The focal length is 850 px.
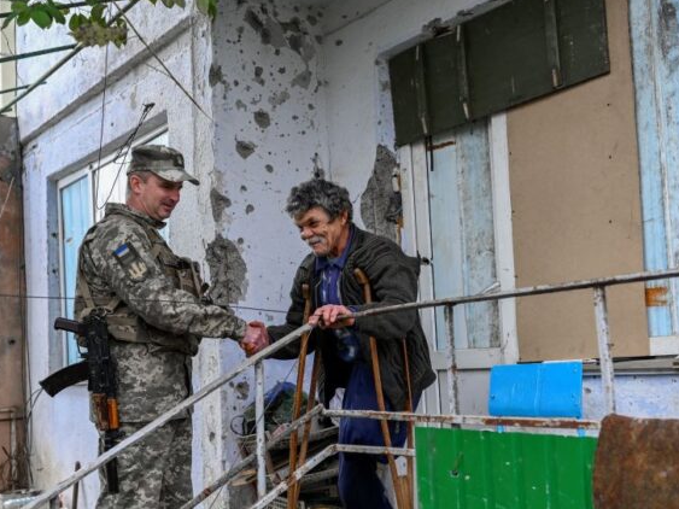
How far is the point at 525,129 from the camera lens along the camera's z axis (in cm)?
418

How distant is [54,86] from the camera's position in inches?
303

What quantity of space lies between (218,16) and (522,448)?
3451 mm

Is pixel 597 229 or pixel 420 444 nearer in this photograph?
pixel 420 444

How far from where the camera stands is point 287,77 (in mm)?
5358

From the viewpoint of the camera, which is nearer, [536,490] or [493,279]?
[536,490]

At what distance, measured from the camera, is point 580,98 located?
390cm

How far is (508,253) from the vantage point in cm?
424

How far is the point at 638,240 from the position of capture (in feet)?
12.0

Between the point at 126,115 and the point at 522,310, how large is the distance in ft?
11.8

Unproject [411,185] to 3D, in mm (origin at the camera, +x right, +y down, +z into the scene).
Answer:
(416, -399, 4863)

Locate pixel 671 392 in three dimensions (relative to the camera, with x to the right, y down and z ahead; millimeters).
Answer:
(1313, 547, 3306)

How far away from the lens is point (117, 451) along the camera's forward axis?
314cm

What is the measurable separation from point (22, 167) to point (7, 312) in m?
1.46

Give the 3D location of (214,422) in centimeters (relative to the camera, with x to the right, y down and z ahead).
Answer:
(-72, 97, 494)

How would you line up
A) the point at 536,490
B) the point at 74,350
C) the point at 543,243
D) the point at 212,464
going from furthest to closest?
the point at 74,350, the point at 212,464, the point at 543,243, the point at 536,490

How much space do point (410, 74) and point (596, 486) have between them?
297cm

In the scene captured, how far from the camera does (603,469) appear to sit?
2.41m

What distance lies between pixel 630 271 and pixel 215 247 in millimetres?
2444

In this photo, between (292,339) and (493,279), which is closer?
(292,339)

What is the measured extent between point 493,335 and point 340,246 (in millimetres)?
1092

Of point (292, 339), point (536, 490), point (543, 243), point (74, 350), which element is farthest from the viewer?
point (74, 350)

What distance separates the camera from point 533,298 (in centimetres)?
411
